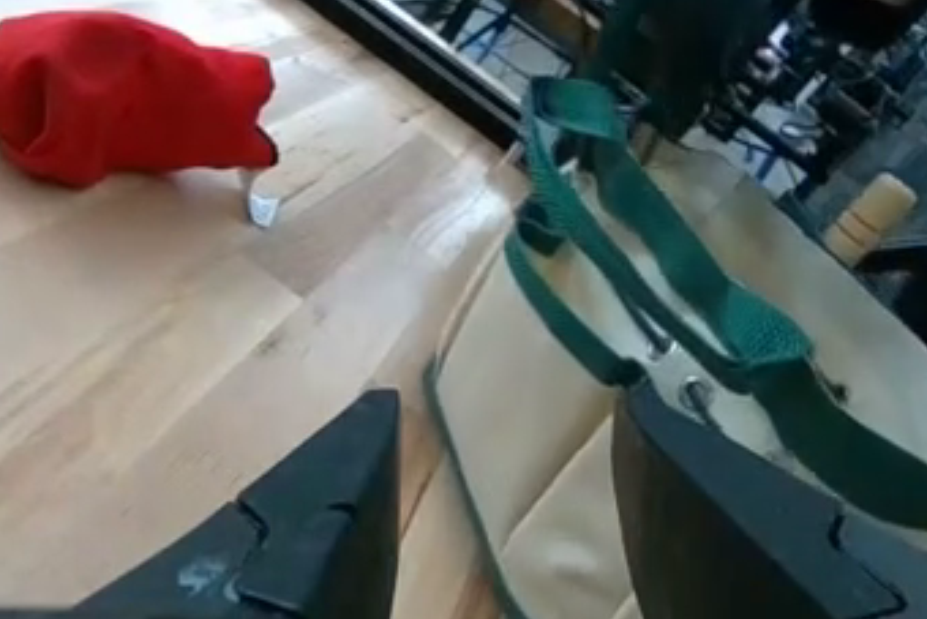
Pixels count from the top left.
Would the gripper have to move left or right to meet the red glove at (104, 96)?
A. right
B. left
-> B
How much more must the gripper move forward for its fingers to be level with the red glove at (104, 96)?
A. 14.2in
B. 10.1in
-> B
